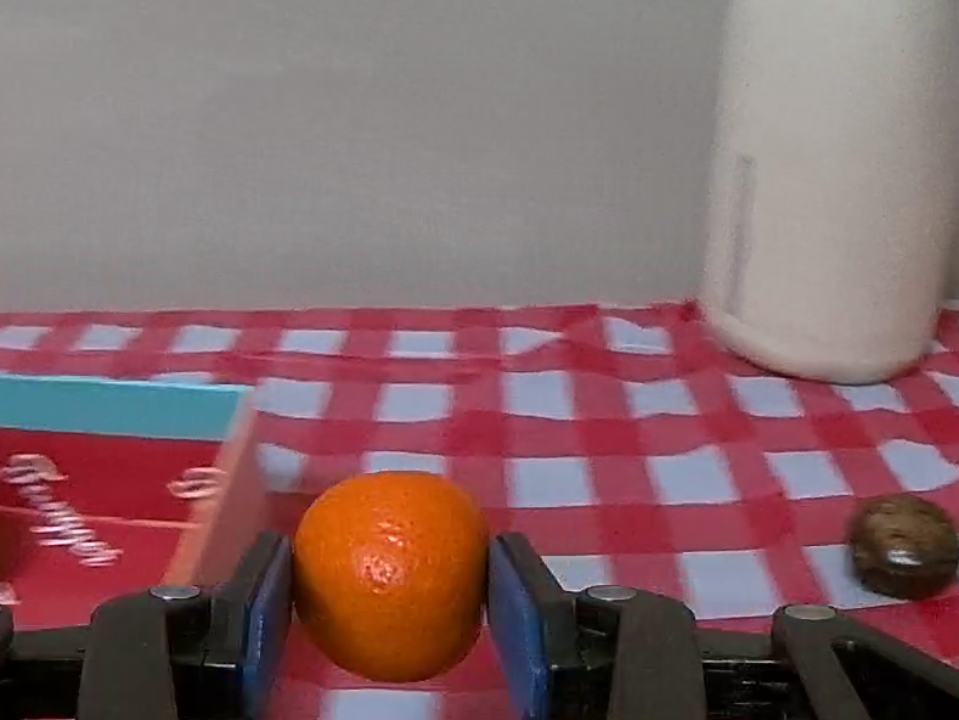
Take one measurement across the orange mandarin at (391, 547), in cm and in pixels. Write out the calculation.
Actual span ≈ 3.6 cm
Edge pixels: (391, 472), (391, 684)
Span in the image = 684 - 472 = 212 px
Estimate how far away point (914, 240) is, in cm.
37.3
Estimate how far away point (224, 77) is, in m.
0.497
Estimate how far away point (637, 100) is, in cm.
48.6
